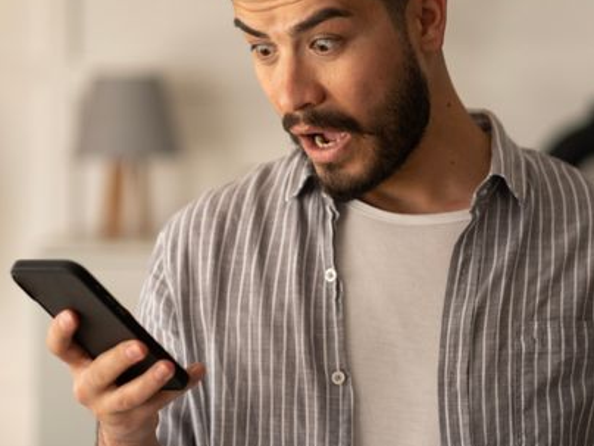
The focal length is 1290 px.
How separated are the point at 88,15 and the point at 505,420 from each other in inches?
87.4

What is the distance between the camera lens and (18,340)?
3.48m

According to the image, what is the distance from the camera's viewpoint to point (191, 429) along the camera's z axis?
1.58 m

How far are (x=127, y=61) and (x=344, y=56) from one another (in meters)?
2.06

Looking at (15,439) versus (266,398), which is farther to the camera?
(15,439)

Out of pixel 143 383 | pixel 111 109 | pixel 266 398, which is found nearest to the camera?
pixel 143 383

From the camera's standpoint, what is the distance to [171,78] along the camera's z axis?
3421 millimetres

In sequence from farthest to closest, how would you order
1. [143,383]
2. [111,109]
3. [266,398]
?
1. [111,109]
2. [266,398]
3. [143,383]

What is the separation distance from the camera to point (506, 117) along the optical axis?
3385 millimetres

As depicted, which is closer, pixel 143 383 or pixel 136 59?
pixel 143 383

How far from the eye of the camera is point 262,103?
3.40 meters

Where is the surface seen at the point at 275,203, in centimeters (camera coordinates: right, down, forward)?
(-3, -2, 165)

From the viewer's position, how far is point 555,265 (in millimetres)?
1581

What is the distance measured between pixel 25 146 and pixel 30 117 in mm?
80

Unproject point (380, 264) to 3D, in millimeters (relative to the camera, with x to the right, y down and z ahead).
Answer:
(101, 50, 1569)

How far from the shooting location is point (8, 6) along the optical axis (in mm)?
3445

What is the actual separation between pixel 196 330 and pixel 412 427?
296 millimetres

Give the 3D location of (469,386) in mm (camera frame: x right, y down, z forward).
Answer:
(202, 191, 1508)

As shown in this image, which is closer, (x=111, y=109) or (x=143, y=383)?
(x=143, y=383)

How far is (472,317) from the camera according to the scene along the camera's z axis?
5.02 ft

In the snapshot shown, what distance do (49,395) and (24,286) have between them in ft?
5.97

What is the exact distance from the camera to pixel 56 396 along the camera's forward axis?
10.3 feet

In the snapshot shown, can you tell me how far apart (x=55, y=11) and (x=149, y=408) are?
2.27m
